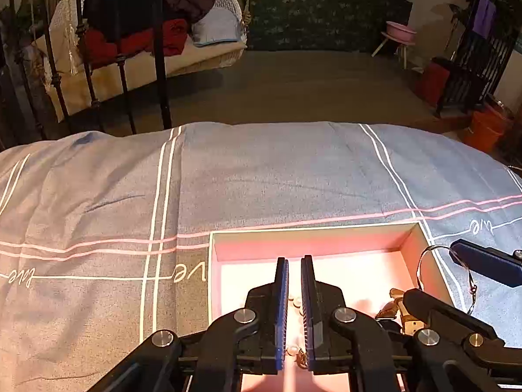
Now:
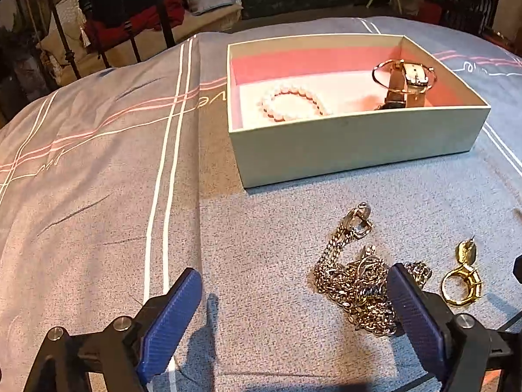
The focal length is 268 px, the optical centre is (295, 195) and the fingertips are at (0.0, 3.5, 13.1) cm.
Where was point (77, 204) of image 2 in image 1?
[62, 370]
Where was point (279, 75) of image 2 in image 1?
[266, 256]
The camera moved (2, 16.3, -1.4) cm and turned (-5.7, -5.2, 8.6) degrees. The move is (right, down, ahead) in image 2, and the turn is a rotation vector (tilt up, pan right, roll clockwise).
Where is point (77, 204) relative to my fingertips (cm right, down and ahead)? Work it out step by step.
Match in image 1: (62, 370)
Lens distortion: too large to triangulate
Estimated depth ≈ 18.2 cm
Right of the camera ≈ -19.5 cm
Down from the camera ≈ 0.8 cm
From the fingertips = (right, down, depth) - fingertips = (-19.5, 0.8, 18.2) - (0.0, 3.5, 13.1) = (-19.5, -2.7, 5.1) cm
Between the fingers? no
